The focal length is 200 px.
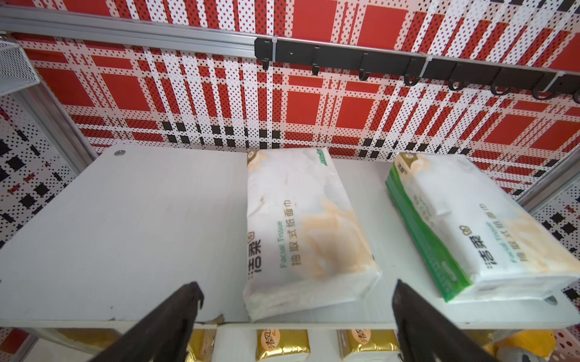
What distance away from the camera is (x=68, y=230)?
188 millimetres

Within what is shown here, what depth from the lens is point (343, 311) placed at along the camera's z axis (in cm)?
16.2

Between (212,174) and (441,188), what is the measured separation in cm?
25.2

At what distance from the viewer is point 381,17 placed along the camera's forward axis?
332mm

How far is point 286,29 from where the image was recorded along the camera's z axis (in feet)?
1.128

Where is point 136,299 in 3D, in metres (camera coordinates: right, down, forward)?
(-0.120, 0.087, 0.156)

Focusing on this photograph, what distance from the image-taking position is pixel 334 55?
339mm

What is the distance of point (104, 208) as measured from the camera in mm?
208

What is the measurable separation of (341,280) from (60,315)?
19.9cm

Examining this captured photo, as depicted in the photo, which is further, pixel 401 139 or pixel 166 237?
pixel 401 139

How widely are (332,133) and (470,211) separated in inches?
13.74

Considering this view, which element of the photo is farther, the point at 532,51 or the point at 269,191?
the point at 532,51

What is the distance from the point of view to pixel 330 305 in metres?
0.163

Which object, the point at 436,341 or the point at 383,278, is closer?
the point at 436,341

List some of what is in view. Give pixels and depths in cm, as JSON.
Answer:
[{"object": "shelf", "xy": [126, 219], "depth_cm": 20.3}]

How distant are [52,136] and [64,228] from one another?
1.369 feet

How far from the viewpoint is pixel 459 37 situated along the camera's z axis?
351 millimetres

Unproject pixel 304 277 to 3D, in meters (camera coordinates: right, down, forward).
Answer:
(0.007, 0.056, 0.124)
